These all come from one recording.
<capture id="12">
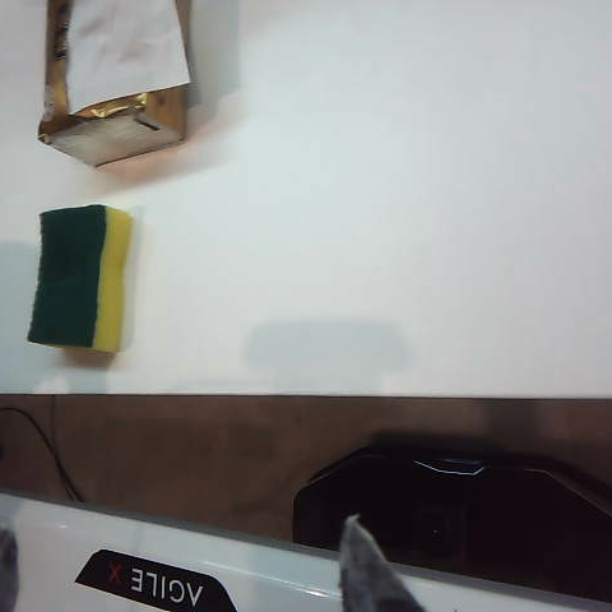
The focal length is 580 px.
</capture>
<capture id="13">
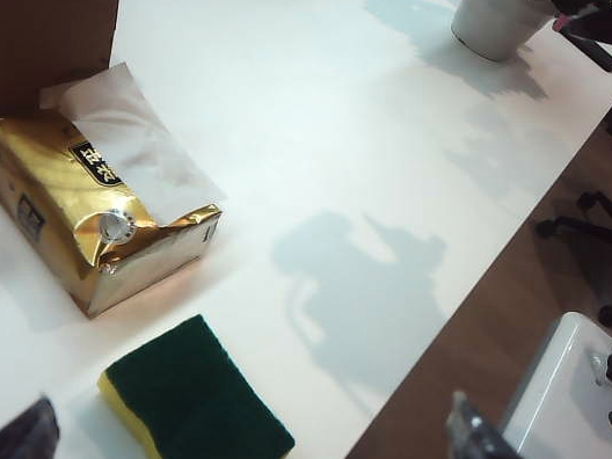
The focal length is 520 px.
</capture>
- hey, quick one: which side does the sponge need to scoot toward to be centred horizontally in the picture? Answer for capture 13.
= right
